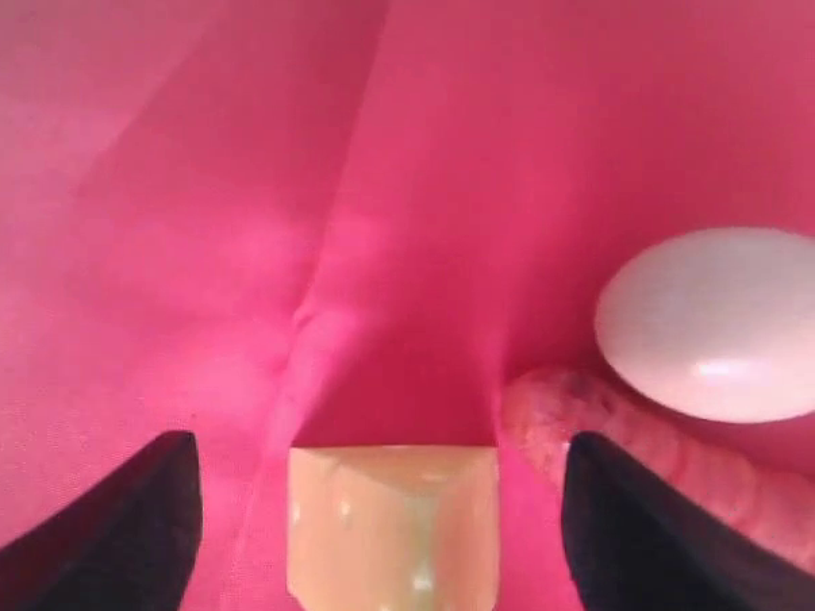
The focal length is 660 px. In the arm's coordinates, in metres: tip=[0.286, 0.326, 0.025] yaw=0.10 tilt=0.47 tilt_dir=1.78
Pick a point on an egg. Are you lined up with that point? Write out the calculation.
Egg: pixel (704, 321)
Going straight down, the gripper lands at: (388, 482)
Gap right in the picture ~ 0.062 m
Gap up in the picture ~ 0.031 m
Picture right, in the arm's axes = (cos(yaw), sin(yaw)) = (cos(0.10), sin(0.10)) = (0.995, 0.100)
Picture up, in the arm's axes = (-sin(yaw), cos(yaw)) = (-0.100, 0.995)
Move = gap right * picture right + gap up * picture up = 0.062 * (0.995, 0.100) + 0.031 * (-0.100, 0.995) = (0.059, 0.037) m
Goal = tip + move = (0.286, 0.326) + (0.059, 0.037) = (0.345, 0.363) m
Length of the move = sqrt(0.059**2 + 0.037**2) = 0.070 m
Lined up (within 0.02 m)? 0.070 >= 0.02, so no
